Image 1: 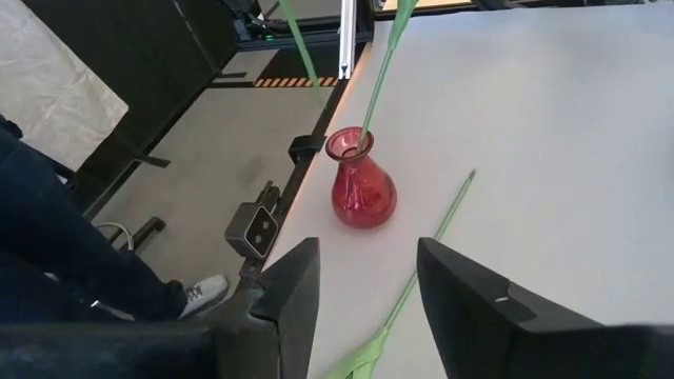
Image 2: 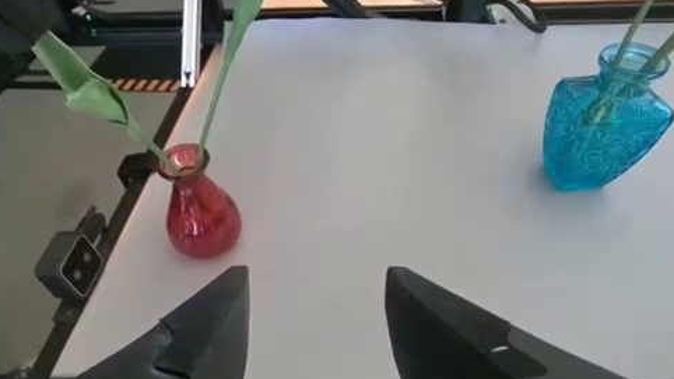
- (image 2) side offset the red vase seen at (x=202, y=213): 0.08 meters left
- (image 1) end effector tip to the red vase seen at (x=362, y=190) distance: 0.22 meters
